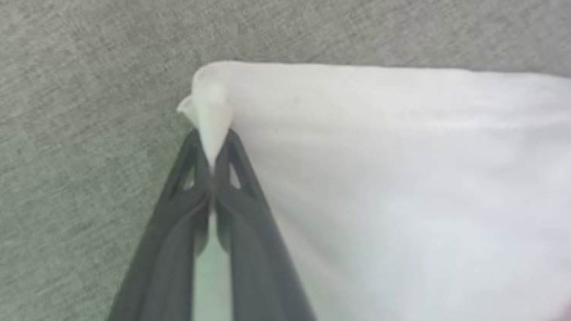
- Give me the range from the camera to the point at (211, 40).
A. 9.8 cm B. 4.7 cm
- A
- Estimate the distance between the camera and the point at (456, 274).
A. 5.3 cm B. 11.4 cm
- B
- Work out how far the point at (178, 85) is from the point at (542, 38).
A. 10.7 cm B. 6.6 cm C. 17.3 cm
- A
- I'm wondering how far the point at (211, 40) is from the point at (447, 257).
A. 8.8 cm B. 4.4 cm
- A
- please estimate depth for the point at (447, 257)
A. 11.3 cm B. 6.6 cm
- A
